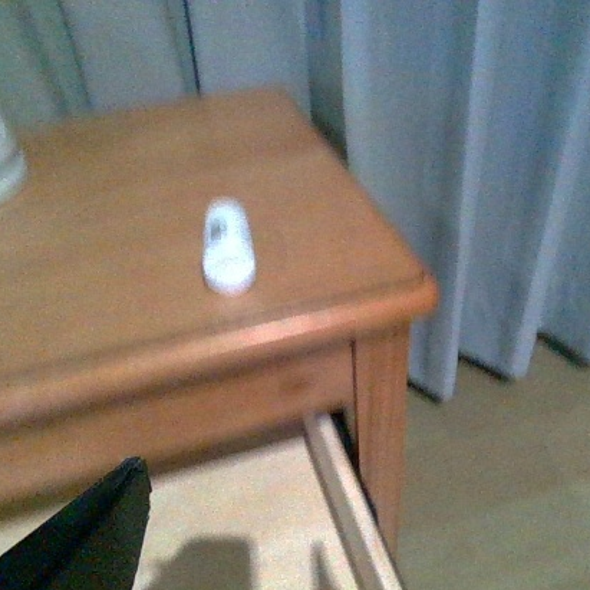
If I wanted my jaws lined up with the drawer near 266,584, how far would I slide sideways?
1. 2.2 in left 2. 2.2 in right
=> 1
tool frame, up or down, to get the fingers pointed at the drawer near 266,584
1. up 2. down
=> 2
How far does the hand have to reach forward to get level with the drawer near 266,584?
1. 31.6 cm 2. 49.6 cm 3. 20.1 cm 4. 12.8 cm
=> 3
